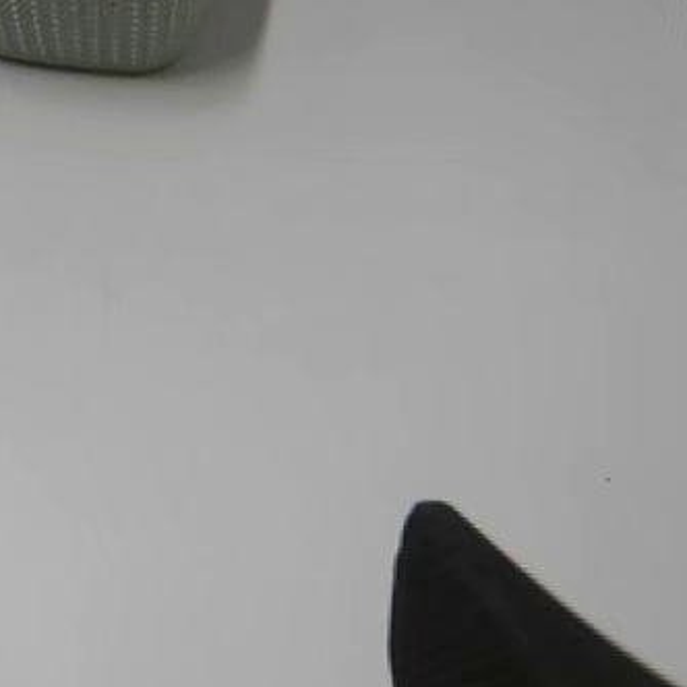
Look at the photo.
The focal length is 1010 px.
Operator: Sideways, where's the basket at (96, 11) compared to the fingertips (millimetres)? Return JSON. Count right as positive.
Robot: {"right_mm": -39}
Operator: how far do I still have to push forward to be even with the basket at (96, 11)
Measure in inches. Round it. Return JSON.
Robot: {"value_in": 17}
